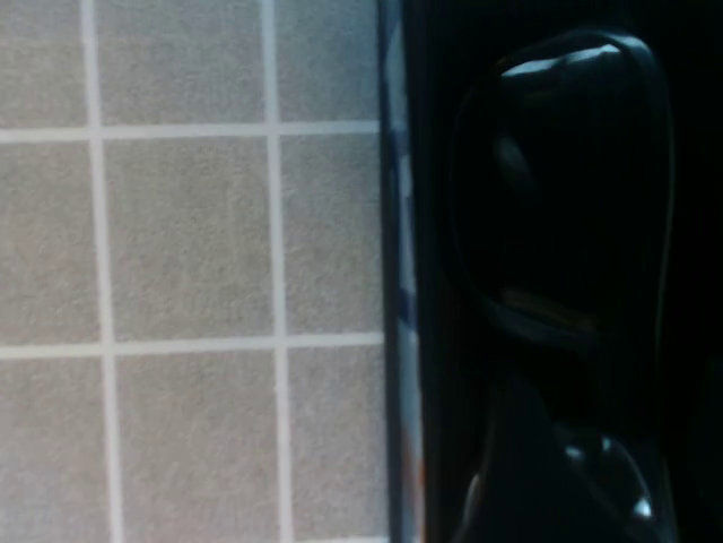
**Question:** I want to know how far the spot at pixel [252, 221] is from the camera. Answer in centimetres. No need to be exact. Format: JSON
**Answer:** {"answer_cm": 15}

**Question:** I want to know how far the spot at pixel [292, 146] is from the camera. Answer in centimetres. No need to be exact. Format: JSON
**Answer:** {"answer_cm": 15}

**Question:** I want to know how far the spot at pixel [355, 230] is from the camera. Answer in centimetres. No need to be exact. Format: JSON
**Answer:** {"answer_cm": 16}

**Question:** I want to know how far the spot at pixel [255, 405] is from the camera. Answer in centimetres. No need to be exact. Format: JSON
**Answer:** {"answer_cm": 16}

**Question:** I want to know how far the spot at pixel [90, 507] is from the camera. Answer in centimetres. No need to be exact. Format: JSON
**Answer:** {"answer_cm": 16}

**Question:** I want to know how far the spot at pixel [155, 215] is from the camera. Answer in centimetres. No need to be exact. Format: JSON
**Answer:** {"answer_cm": 15}

